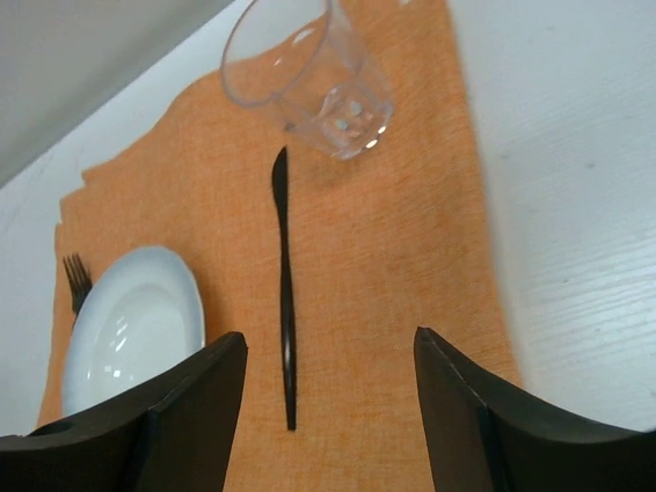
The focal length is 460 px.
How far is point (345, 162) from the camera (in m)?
0.32
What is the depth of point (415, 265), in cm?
26.7
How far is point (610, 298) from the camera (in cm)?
22.0
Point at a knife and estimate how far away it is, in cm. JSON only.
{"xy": [286, 291], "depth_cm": 32.0}
